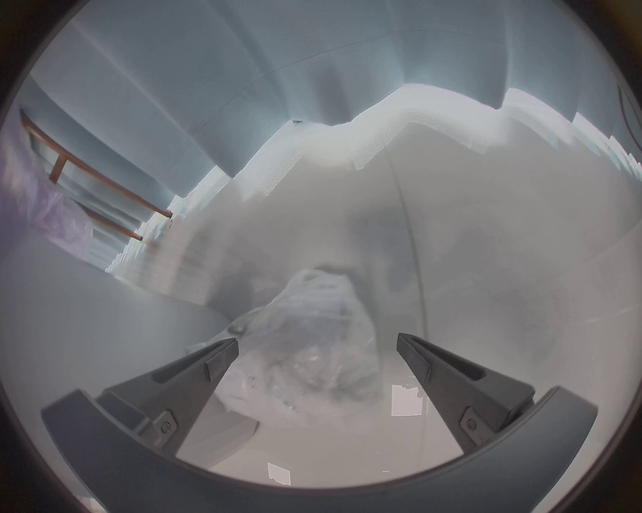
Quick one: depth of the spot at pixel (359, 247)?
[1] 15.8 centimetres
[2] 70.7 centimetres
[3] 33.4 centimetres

1

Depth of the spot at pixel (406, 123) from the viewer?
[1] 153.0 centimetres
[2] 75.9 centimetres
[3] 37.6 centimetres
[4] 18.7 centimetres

4

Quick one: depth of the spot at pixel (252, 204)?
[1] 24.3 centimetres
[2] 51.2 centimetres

1

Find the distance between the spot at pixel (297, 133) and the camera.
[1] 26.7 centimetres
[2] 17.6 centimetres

1

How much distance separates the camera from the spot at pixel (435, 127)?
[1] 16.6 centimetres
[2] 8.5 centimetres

1

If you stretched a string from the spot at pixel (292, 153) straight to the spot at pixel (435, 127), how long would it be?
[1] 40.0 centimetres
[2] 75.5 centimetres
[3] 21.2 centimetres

3

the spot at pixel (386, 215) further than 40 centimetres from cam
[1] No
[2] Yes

1

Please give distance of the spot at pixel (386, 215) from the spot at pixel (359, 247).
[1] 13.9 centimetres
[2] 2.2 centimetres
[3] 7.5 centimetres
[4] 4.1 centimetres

4

